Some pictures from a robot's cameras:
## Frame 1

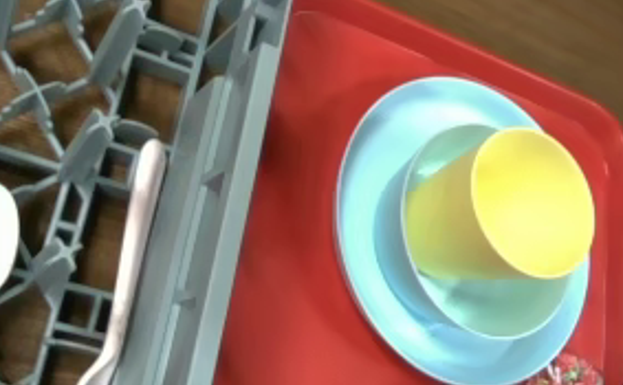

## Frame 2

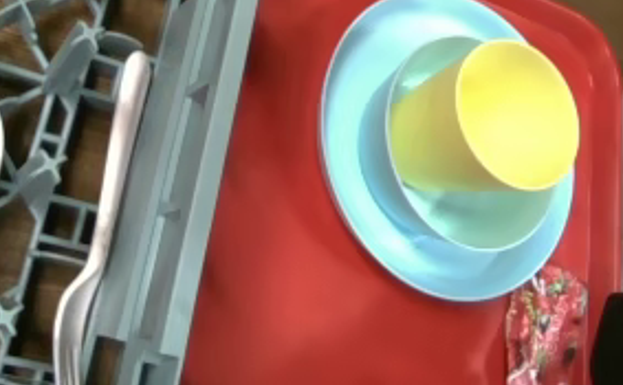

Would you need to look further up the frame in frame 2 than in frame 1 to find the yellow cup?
Yes.
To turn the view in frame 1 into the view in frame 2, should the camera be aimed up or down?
Down.
